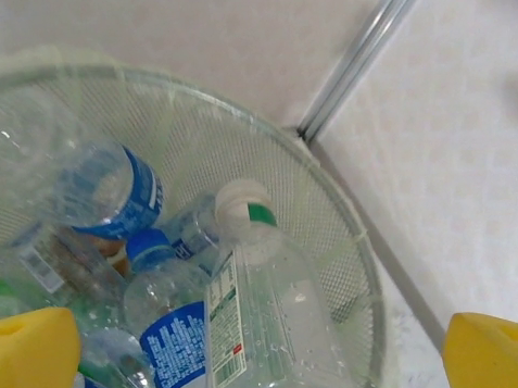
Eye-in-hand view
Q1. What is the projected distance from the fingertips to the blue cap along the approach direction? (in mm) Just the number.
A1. 172

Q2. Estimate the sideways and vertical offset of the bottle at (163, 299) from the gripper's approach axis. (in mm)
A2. 60 left and 106 down

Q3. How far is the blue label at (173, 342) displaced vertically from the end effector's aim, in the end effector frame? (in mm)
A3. 118 down

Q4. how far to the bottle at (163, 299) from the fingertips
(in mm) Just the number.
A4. 174

